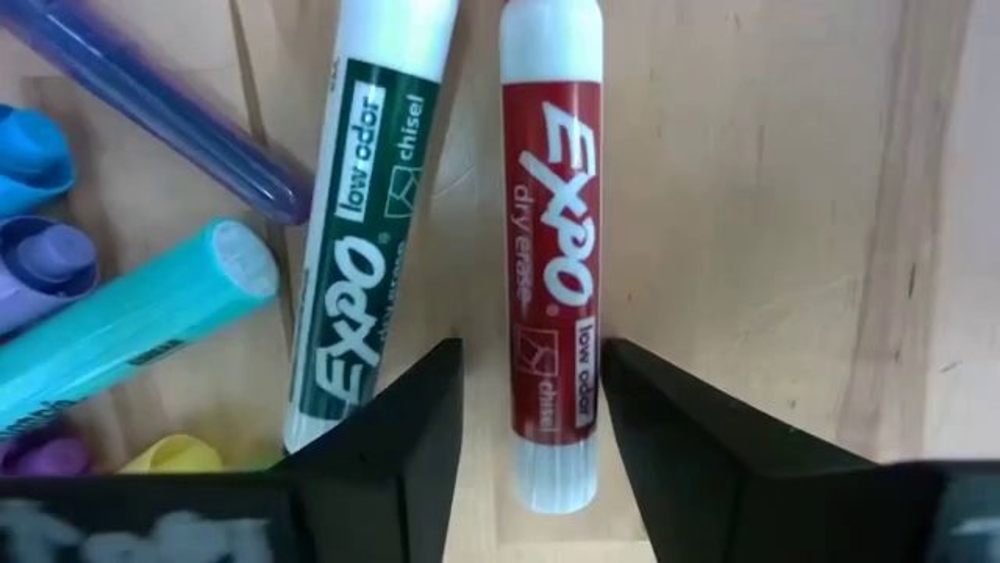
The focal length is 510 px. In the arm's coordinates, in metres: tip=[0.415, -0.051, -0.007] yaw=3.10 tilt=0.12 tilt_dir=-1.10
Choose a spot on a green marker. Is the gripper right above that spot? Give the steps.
Green marker: at (367, 266)
Spot straight below the gripper: (546, 365)
Offset right in the picture ≈ -0.032 m
Offset up in the picture ≈ 0.025 m
Picture right, in the arm's axes = (cos(yaw), sin(yaw)) = (cos(3.10), sin(3.10)) = (-0.999, 0.042)
Picture up, in the arm's axes = (-sin(yaw), cos(yaw)) = (-0.042, -0.999)
Move = offset right × picture right + offset up × picture up = -0.032 × (-0.999, 0.042) + 0.025 × (-0.042, -0.999) = (0.031, -0.026) m
New position = tip + move = (0.415, -0.051) + (0.031, -0.026) = (0.446, -0.077) m
Length of the move = √(0.031² + (-0.026)²) = 0.040 m
Lined up (within 0.02 m)? 0.040 ≥ 0.02, so no
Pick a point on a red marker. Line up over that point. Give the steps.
Red marker: at (550, 266)
Spot straight below the gripper: (546, 365)
Offset right in the picture ≈ 0.000 m
Offset up in the picture ≈ 0.026 m
Picture right, in the arm's axes = (cos(yaw), sin(yaw)) = (cos(3.10), sin(3.10)) = (-0.999, 0.042)
Picture up, in the arm's axes = (-sin(yaw), cos(yaw)) = (-0.042, -0.999)
Move = offset right × picture right + offset up × picture up = 0.000 × (-0.999, 0.042) + 0.026 × (-0.042, -0.999) = (-0.001, -0.026) m
New position = tip + move = (0.415, -0.051) + (-0.001, -0.026) = (0.414, -0.077) m
Length of the move = √((-0.001)² + (-0.026)²) = 0.026 m
Lined up already (within 0.02 m)? 0.026 ≥ 0.02, so no
